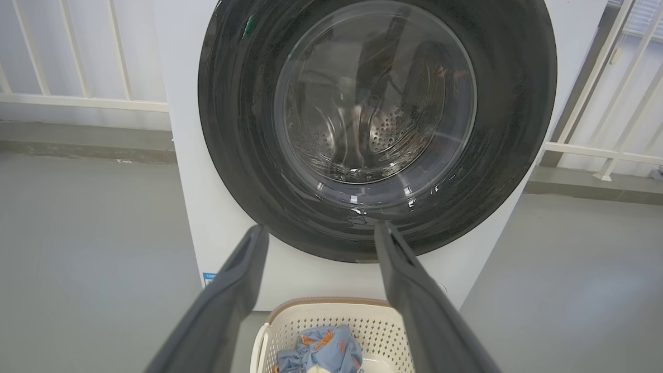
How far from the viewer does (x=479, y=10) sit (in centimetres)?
31.4

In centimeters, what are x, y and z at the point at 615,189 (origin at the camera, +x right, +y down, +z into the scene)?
(130.2, 1.2, 125.1)

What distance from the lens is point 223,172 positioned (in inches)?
15.80

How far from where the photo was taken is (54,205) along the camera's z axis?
2.855 ft

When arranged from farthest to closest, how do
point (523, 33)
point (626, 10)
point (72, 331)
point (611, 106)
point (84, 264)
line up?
point (611, 106)
point (626, 10)
point (84, 264)
point (72, 331)
point (523, 33)

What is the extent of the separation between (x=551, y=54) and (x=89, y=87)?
1.485 m

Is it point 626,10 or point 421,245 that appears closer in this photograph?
point 421,245

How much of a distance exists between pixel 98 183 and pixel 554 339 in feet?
4.828

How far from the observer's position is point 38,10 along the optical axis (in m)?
0.926

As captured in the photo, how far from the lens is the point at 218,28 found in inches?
12.25

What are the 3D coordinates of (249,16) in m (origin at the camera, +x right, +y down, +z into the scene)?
(-0.093, -0.193, 0.309)

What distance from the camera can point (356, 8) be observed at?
13.33 inches

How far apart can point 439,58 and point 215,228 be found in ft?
1.446

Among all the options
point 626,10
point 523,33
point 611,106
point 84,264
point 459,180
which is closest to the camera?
point 523,33

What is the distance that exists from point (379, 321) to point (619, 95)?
4.729 ft

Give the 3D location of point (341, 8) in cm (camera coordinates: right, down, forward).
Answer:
(1.2, -21.6, 33.4)

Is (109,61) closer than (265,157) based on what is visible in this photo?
No

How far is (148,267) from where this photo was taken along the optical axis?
0.702 metres

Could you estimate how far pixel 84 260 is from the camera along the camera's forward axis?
0.697 metres

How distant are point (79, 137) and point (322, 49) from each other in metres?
1.343

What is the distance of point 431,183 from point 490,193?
0.288 ft

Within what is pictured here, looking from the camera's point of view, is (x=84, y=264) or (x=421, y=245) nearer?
(x=421, y=245)

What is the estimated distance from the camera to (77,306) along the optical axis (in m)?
0.584
